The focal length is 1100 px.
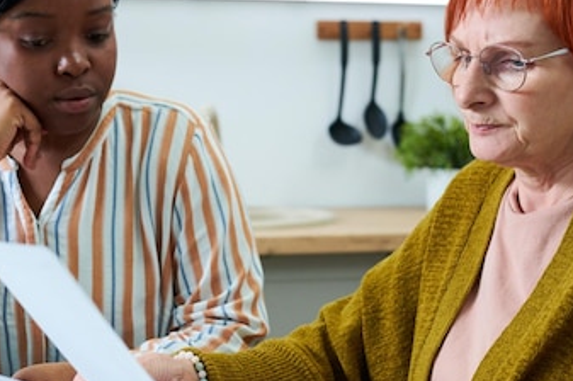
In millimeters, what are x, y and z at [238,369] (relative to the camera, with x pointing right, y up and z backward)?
(-52, -195, -1193)

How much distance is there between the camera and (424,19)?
3.20m

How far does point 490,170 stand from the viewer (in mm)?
1289

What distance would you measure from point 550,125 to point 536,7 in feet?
0.38

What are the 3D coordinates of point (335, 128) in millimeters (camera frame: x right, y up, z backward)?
(141, 178, -3151)

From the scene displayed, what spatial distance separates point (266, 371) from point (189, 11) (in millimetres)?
1991

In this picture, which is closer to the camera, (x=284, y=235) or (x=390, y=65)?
(x=284, y=235)

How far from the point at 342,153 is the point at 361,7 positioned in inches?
16.6

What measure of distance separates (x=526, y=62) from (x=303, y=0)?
208 centimetres

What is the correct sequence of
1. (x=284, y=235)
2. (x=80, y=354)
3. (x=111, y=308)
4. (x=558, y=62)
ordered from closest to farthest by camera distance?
(x=80, y=354)
(x=558, y=62)
(x=111, y=308)
(x=284, y=235)

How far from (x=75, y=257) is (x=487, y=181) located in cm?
58

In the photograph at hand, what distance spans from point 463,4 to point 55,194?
26.2 inches

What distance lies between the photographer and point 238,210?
5.17 feet

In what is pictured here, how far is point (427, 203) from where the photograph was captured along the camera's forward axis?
308cm

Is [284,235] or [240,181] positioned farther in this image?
[240,181]

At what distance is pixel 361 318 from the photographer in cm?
128

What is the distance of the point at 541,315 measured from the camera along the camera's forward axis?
3.43 feet

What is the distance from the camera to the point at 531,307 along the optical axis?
1.07m

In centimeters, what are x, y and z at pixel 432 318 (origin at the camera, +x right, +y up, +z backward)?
(16, -14, -122)

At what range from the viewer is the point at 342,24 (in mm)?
3121

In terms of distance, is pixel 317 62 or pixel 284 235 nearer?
pixel 284 235

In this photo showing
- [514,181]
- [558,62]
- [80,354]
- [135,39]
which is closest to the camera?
[80,354]

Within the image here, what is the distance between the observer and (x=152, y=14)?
119 inches
